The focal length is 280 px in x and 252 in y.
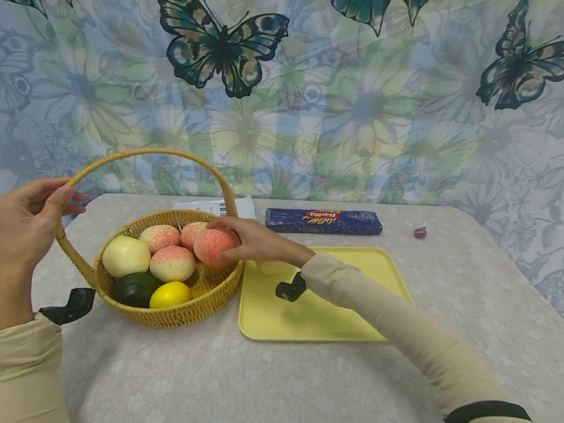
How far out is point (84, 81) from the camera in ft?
1.878

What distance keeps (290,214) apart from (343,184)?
17.7 cm

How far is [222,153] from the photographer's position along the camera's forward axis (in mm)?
684

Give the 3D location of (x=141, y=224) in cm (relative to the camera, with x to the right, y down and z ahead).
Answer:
(-27.6, 2.8, 55.1)

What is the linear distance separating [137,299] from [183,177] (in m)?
0.401

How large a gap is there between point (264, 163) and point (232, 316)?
41.3 centimetres

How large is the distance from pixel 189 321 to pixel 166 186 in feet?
1.420

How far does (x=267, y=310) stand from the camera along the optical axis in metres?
0.486

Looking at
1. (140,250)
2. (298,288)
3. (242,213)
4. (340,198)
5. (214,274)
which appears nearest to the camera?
(298,288)

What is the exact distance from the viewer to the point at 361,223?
646 millimetres

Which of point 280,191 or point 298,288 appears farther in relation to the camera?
point 280,191

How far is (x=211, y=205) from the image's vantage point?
0.709 metres

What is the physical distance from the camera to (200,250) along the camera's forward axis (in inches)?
18.15

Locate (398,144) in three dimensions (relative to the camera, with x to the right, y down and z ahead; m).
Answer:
(0.272, -0.175, 0.663)

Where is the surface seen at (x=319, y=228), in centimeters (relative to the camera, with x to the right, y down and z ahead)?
(8.5, 4.2, 65.2)

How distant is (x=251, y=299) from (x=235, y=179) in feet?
1.196

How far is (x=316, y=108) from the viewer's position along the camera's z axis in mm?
596

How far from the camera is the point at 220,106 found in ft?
1.964

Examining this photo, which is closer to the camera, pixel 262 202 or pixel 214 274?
pixel 214 274

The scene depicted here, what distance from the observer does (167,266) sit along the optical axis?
469mm

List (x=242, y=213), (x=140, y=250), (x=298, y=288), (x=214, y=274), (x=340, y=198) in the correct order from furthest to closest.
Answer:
(x=340, y=198) > (x=242, y=213) > (x=214, y=274) > (x=140, y=250) > (x=298, y=288)

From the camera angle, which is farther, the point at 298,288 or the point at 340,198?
the point at 340,198

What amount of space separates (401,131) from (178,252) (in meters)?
0.553
